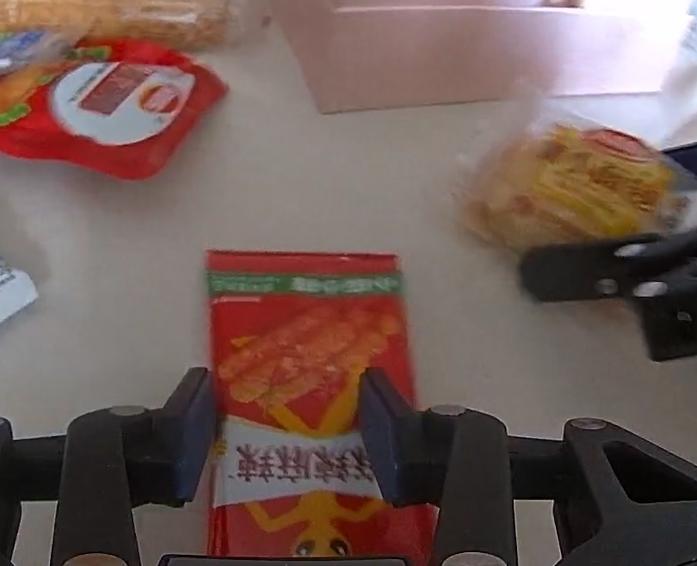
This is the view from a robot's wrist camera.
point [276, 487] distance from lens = 15.8 cm.
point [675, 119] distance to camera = 30.5 cm.
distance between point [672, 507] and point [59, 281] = 18.5 cm.
